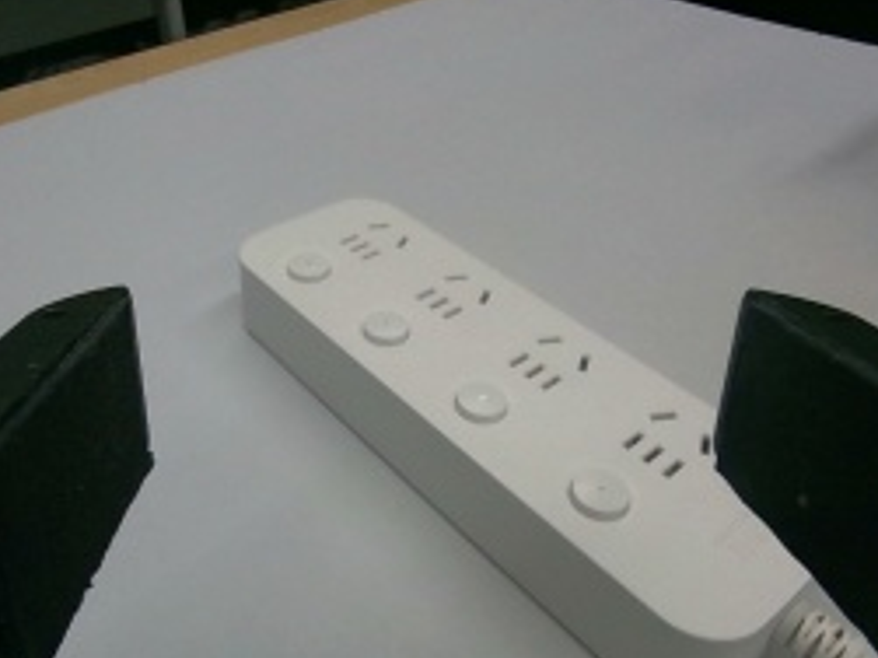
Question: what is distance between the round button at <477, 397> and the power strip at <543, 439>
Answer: 0.022 metres

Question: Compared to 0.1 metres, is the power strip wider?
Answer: No

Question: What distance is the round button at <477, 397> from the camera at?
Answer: 0.216 metres

